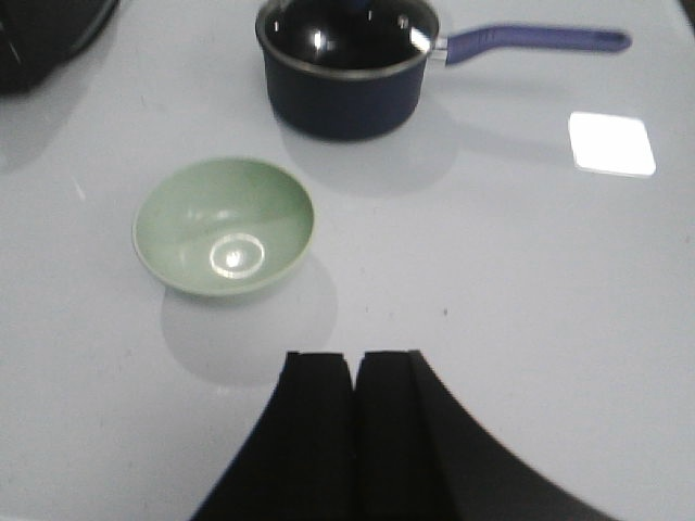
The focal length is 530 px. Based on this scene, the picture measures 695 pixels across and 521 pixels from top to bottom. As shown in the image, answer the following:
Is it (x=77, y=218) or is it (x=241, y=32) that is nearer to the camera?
(x=77, y=218)

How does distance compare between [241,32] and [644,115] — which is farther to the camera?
[241,32]

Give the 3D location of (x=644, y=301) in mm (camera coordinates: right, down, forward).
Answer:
(248, 44, 445)

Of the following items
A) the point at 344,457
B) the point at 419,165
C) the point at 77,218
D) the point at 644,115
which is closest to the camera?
the point at 344,457

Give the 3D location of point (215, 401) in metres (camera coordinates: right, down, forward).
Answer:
(-0.091, 0.109, 0.383)

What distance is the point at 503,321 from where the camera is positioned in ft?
1.405

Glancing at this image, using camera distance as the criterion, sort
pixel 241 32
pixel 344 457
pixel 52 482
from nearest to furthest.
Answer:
1. pixel 344 457
2. pixel 52 482
3. pixel 241 32

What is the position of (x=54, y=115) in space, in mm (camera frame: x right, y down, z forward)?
(-290, -133, 541)

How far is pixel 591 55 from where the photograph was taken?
2.093ft

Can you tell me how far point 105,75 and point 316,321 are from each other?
1.224ft

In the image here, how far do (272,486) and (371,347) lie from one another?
0.340 m

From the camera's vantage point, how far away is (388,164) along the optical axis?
0.524 m

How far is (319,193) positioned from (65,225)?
222 millimetres

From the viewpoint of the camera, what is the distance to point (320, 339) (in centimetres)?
41.3

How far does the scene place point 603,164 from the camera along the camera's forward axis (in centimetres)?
53.3

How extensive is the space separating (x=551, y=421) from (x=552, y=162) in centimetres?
26.3

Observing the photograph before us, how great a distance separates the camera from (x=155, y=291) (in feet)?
1.418

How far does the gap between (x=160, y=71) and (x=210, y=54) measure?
2.33 inches

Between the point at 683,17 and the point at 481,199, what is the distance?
1.463 feet

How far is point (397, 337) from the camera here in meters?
0.417

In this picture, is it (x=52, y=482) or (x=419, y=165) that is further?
(x=419, y=165)

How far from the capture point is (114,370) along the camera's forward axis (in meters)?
0.392

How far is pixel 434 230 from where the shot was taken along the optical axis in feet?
1.569
